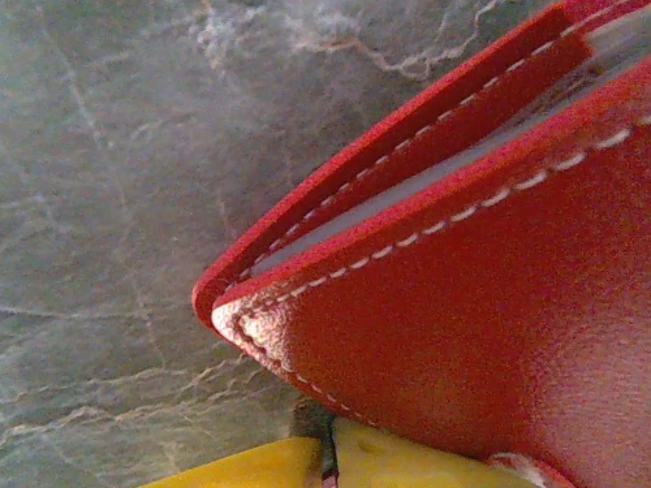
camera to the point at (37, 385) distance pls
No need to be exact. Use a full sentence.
The camera's distance to the point at (37, 385) comes out to 70mm.

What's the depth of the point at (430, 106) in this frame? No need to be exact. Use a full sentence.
From the viewpoint of this photo, the point at (430, 106) is 63mm away.

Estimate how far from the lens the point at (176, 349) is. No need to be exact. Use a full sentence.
Looking through the camera, the point at (176, 349) is about 74mm away.

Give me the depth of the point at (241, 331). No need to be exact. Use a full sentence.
The point at (241, 331) has a depth from the camera of 67mm.

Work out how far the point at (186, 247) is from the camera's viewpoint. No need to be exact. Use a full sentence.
The range from the camera to the point at (186, 247) is 68mm.

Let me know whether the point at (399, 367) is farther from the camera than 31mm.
yes

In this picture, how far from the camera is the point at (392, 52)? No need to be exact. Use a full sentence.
The image puts the point at (392, 52) at a depth of 65mm.

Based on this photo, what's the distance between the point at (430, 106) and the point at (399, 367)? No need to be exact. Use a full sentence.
The direct distance between the point at (430, 106) and the point at (399, 367) works out to 34mm.

